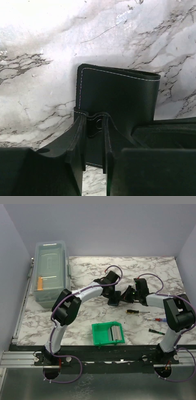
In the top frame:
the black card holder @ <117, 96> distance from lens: 143 millimetres
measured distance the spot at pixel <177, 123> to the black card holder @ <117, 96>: 58 millimetres
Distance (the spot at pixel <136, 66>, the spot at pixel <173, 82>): 52 millimetres
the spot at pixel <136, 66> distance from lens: 167 millimetres
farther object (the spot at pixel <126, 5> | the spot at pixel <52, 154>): the spot at pixel <126, 5>
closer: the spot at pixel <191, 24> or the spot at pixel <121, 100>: the spot at pixel <121, 100>
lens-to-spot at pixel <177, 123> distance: 138 millimetres
